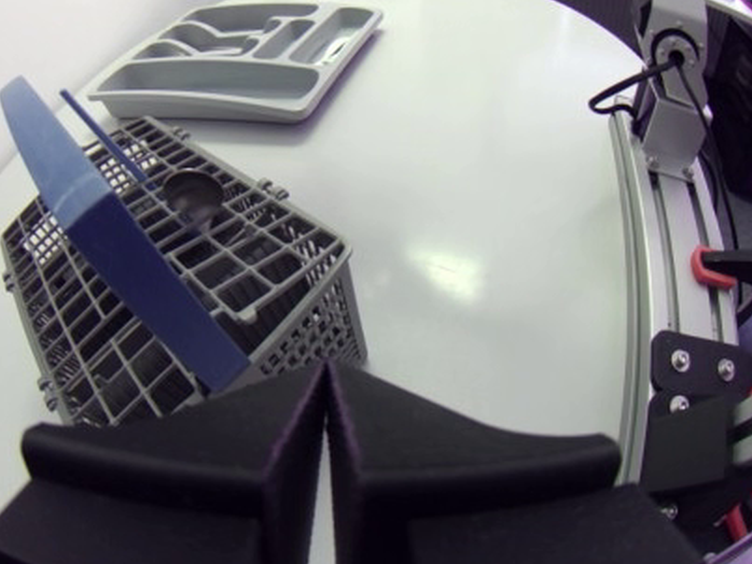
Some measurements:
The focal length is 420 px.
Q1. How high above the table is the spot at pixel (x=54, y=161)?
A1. 21.4 centimetres.

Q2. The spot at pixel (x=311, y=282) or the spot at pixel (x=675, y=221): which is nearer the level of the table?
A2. The spot at pixel (x=675, y=221).

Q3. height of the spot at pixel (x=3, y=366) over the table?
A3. 0.0 centimetres.

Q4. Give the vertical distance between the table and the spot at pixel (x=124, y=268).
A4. 18.9 centimetres.

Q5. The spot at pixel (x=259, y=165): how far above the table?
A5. 0.0 centimetres.

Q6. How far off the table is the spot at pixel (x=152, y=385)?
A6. 12.1 centimetres.

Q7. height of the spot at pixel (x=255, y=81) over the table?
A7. 1.7 centimetres.

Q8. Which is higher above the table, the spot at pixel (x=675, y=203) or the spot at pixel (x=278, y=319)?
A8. The spot at pixel (x=278, y=319).

